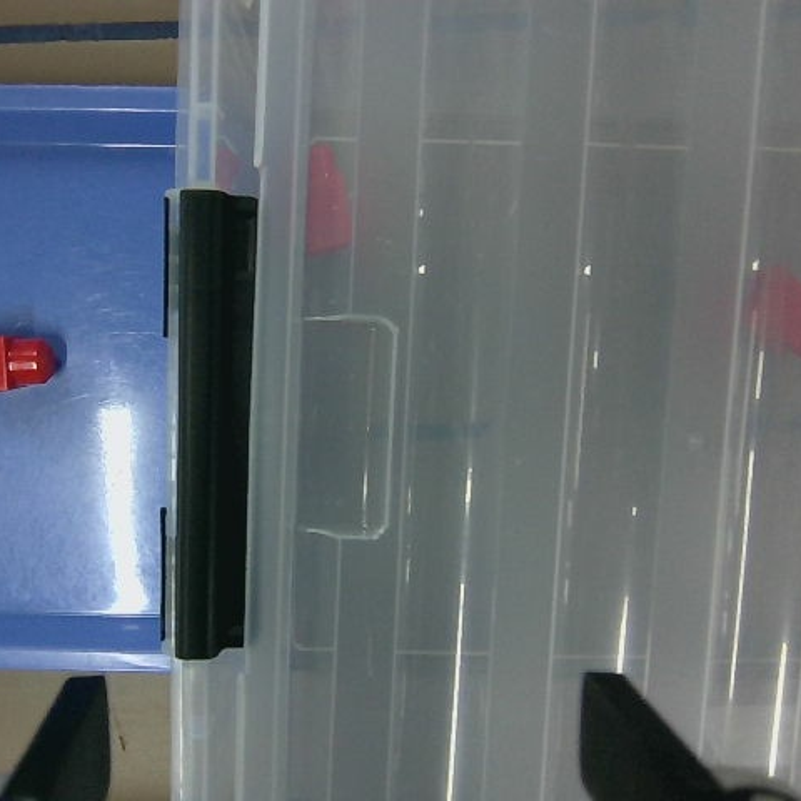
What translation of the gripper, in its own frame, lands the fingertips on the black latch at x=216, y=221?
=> left by 1.6 in, up by 4.4 in, forward by 5.5 in
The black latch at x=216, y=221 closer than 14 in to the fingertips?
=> yes
